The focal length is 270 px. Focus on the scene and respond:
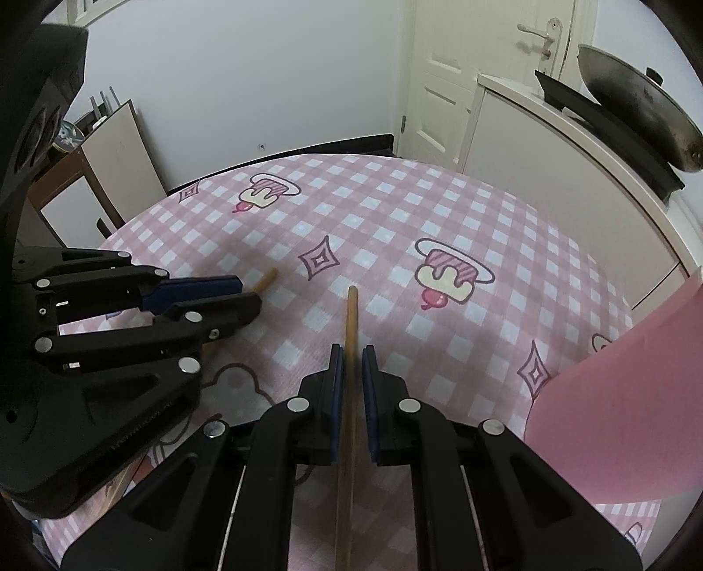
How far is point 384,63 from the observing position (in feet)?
3.51

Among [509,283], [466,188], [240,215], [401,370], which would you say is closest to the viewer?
[401,370]

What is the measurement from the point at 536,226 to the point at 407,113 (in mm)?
1426

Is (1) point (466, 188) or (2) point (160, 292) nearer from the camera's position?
(2) point (160, 292)

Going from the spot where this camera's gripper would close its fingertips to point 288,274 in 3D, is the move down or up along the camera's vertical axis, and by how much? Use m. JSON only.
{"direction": "up", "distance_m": 0.043}

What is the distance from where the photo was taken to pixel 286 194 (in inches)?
7.81

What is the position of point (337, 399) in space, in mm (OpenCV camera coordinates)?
(-4, 37, 84)

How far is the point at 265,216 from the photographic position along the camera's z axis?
185 millimetres

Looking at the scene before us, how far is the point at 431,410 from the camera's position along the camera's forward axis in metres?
0.08

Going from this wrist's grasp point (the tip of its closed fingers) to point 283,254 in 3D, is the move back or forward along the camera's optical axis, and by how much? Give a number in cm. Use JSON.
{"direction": "forward", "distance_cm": 3.5}

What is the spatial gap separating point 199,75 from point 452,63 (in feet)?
3.70

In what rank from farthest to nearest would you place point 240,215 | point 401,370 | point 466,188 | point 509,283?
point 466,188 > point 240,215 > point 509,283 > point 401,370

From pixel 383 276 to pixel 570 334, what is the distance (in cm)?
13.0

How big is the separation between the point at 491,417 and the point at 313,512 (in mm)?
94

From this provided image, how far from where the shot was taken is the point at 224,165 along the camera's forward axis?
1273 millimetres

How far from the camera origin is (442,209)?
190 mm

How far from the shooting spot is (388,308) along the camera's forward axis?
143 millimetres

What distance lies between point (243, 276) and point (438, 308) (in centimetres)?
11.5

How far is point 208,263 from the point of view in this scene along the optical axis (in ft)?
0.53

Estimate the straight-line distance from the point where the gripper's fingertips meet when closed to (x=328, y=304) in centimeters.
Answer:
3.4

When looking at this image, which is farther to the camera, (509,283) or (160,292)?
(509,283)

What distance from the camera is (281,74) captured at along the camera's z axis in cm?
97.8

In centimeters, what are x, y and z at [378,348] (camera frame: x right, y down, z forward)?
(1.4, 3.0, 13.1)

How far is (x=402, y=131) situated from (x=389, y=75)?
362 millimetres

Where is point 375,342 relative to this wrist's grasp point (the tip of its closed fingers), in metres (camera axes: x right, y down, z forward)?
(0.011, -0.009, 0.003)

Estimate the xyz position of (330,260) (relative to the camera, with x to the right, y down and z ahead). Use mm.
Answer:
(-12, -15, 162)
